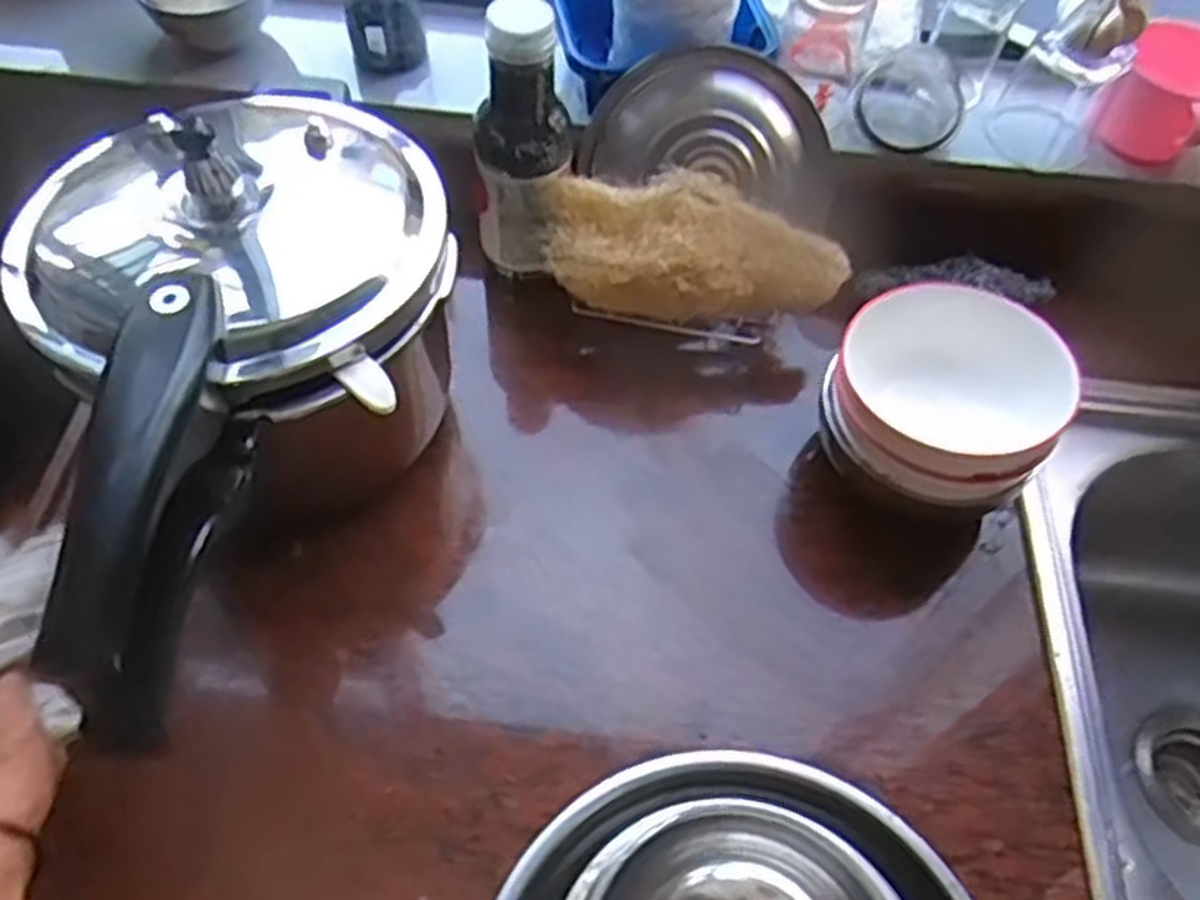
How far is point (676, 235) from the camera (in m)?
0.59
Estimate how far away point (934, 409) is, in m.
0.53
